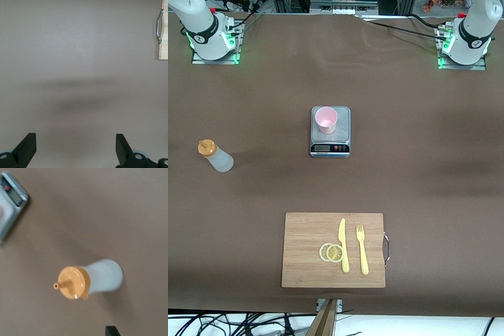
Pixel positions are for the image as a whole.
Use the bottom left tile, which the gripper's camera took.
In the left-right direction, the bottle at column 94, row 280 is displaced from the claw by 7 centimeters right.
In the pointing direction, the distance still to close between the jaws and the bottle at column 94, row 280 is 18 centimeters.
